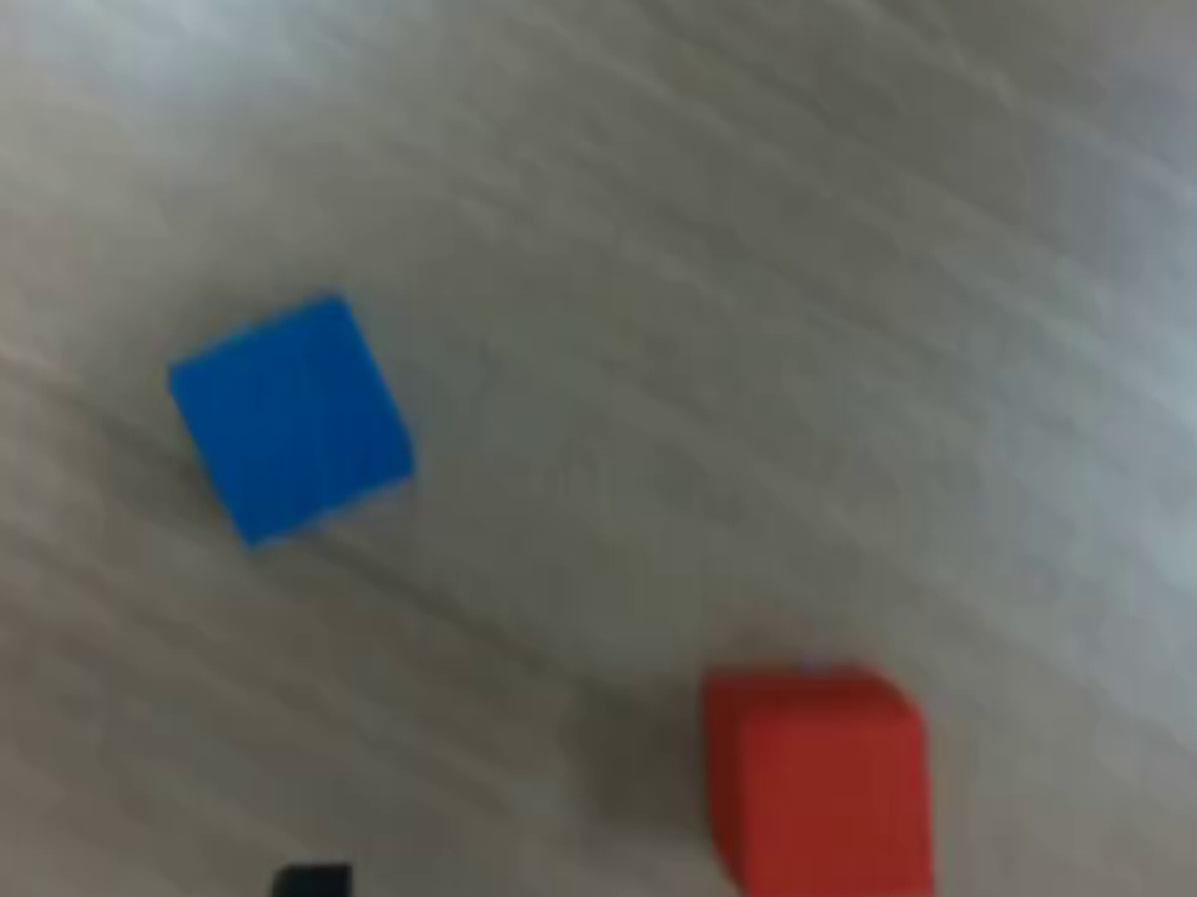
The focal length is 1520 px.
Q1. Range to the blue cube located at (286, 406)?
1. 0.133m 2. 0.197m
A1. 2. 0.197m

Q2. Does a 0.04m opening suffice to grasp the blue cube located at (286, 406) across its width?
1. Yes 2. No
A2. 1. Yes

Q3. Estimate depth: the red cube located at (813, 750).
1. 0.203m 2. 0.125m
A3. 1. 0.203m

